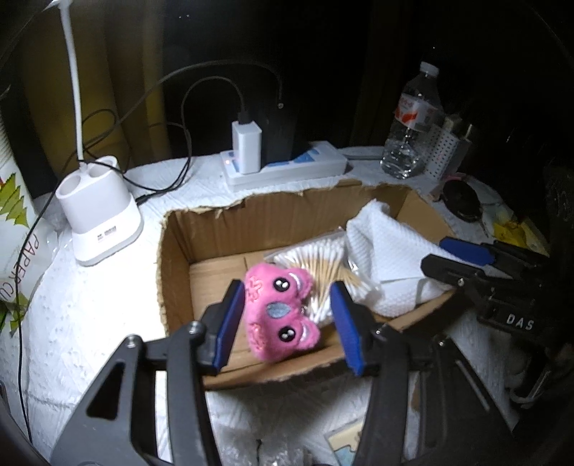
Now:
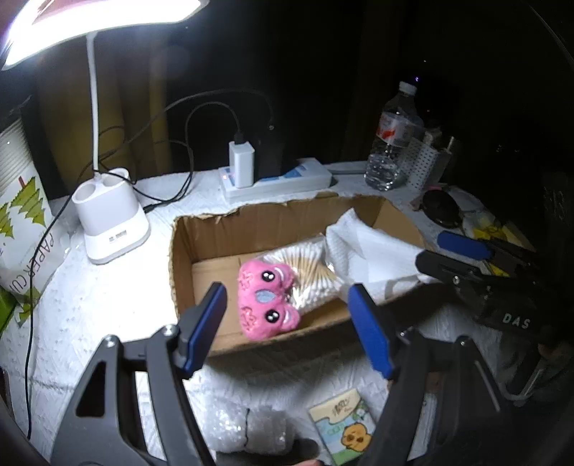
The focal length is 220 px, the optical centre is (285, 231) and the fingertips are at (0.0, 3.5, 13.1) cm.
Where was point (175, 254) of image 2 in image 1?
[166, 259]
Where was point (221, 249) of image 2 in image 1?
[222, 248]
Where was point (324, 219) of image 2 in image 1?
[344, 212]
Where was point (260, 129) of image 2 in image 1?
[268, 107]
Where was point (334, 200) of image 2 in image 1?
[357, 190]
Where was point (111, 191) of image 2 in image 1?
[98, 182]
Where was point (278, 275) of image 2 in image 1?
[293, 283]
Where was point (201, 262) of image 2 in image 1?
[200, 263]
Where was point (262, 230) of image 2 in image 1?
[272, 224]
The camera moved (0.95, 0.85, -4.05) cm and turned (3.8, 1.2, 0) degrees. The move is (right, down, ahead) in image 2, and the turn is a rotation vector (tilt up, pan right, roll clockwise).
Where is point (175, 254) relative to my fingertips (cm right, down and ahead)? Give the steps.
Same point in image 1: (166, 259)
Lens distortion: large, but it has little effect on this depth
With the camera's turn undone = (166, 259) rotated by (-3.8, -1.2, 0) degrees = (159, 274)
Parallax in y = 274 - 254 = 20 px
Pixels from centre = 274 - 231 = 43 px
Depth = (focal length * move down - pixels from centre * move ahead) / parallax = (220 * 0.85 - 43 * (-4.05)) / 20 = (187 - (-174.15)) / 20 = 361.15 / 20 = 18.1 cm
Right of the camera ~ -9.9 cm
Down from the camera ~ 2.1 cm
Offset = (right, down, depth) - fingertips = (-9.9, 2.1, 18.1) - (0.0, 3.5, 13.1) = (-9.9, -1.4, 5.0) cm
Between the fingers? no
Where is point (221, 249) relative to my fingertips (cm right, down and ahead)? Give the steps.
Same point in image 1: (222, 248)
Lens distortion: small
With the camera's turn undone = (222, 248) rotated by (-3.8, -1.2, 0) degrees = (216, 263)
Parallax in y = 263 - 249 = 14 px
Pixels from centre = 263 - 231 = 32 px
Depth = (focal length * move down - pixels from centre * move ahead) / parallax = (220 * 0.85 - 32 * (-4.05)) / 14 = (187 - (-129.6)) / 14 = 316.6 / 14 = 22.6 cm
Right of the camera ~ -6.8 cm
Down from the camera ~ 1.9 cm
Offset = (right, down, depth) - fingertips = (-6.8, 1.9, 22.6) - (0.0, 3.5, 13.1) = (-6.8, -1.6, 9.5) cm
Between the fingers? no
